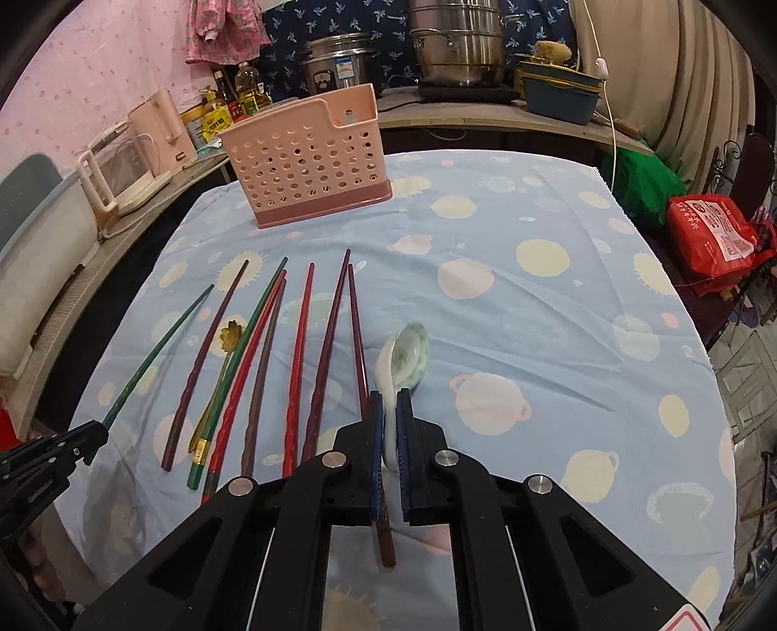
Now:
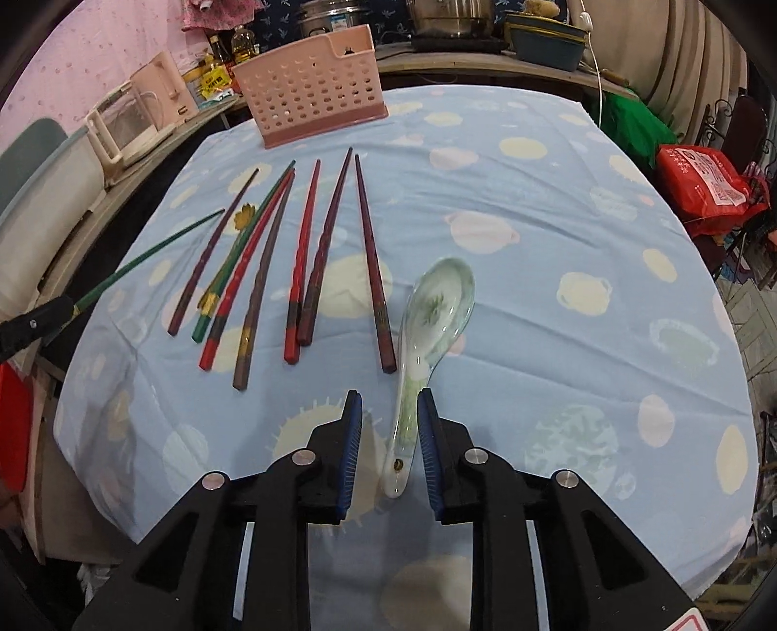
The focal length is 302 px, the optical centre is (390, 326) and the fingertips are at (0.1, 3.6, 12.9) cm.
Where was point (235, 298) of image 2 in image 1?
[225, 456]
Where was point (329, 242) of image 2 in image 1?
[322, 402]
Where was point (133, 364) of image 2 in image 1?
[129, 482]
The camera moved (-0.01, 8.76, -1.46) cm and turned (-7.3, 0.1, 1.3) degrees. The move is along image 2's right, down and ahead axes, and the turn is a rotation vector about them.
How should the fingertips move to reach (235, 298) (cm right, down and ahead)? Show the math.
Same point in image 1: (225, 456)
Lens distortion: too large to triangulate
Estimated depth ≈ 20.0 cm
Right of the camera ≈ -11.4 cm
Down from the camera ≈ -2.0 cm
From the fingertips = (right, down, depth) − fingertips = (-11.4, -2.0, 20.0) − (0.1, 3.6, 12.9) = (-11.5, -5.6, 7.1) cm
Would the fingertips close on that exact spot? no
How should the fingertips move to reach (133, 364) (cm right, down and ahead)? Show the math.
Same point in image 1: (129, 482)
Lens distortion: too large to triangulate
Estimated depth ≈ 18.8 cm
Right of the camera ≈ -22.3 cm
Down from the camera ≈ 3.3 cm
From the fingertips = (right, down, depth) − fingertips = (-22.3, 3.3, 18.8) − (0.1, 3.6, 12.9) = (-22.4, -0.3, 5.9) cm
Would the fingertips close on that exact spot? no
